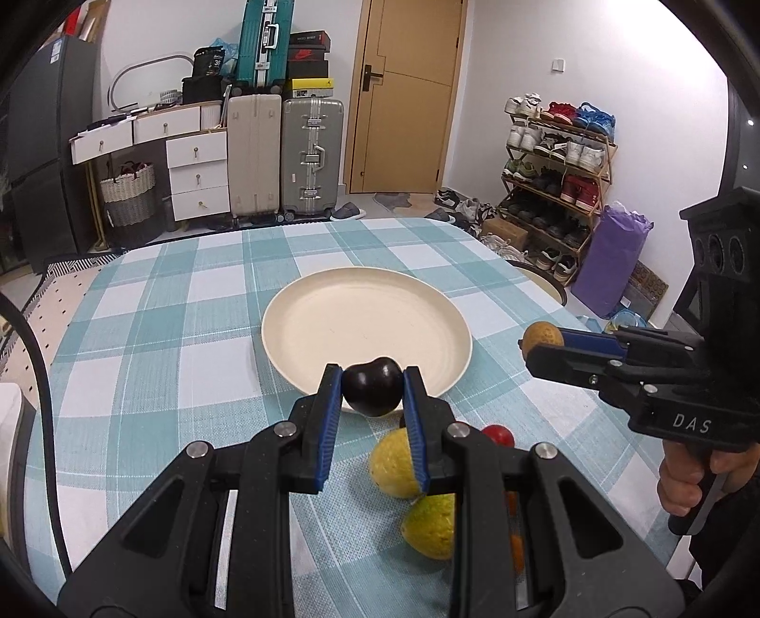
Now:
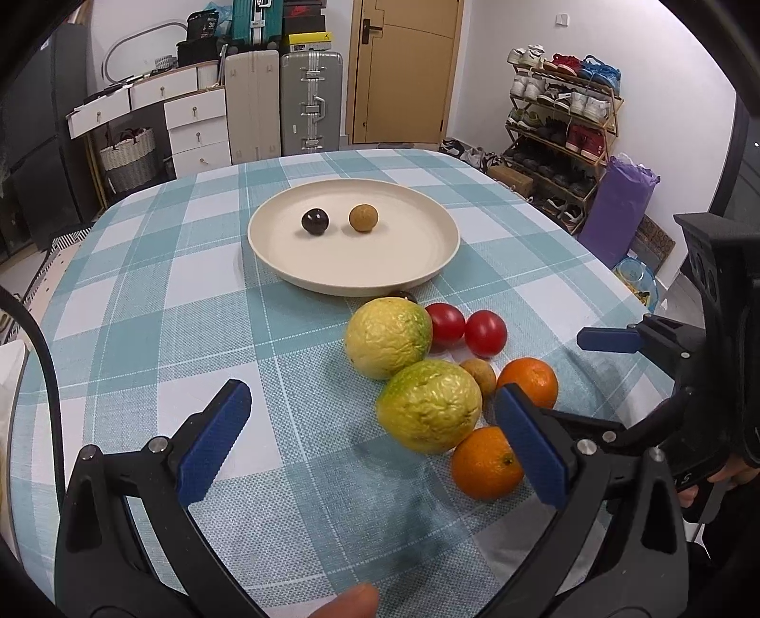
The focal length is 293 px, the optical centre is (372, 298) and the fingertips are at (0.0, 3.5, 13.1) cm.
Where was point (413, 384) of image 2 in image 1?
[437, 515]
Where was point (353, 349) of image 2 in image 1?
[380, 478]
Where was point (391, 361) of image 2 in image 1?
[414, 489]
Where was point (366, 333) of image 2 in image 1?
[393, 468]
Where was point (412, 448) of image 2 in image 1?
[434, 558]
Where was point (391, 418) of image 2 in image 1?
[418, 540]
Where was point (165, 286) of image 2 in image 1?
[176, 380]
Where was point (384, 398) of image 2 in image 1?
[411, 523]
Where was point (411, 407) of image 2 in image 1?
[435, 533]
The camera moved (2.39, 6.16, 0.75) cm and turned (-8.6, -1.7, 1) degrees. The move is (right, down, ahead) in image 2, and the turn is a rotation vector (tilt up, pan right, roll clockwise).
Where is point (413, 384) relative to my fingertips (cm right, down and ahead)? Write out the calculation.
In image 1: (437, 515)
Lens distortion: too large to triangulate
Estimated depth ≈ 14.2 cm
Right of the camera ≈ 2.1 cm
Down from the camera ≈ 4.4 cm
From the fingertips = (right, down, depth) - fingertips = (2.1, 4.4, 14.2) - (0.0, 3.5, 13.1) = (2.1, 0.9, 1.1) cm
Between the fingers? maybe
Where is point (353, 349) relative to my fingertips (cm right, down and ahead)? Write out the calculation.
In image 1: (380, 478)
Lens distortion: too large to triangulate
Estimated depth ≈ 17.5 cm
Right of the camera = (x - centre x) · depth / focal length = (353 - 372) · 17.5 / 293 = -1.1 cm
Down from the camera = (y - centre y) · depth / focal length = (349 - 298) · 17.5 / 293 = 3.0 cm
From the fingertips = (right, down, depth) - fingertips = (-1.1, 3.0, 17.5) - (0.0, 3.5, 13.1) = (-1.1, -0.5, 4.4) cm
Between the fingers? no
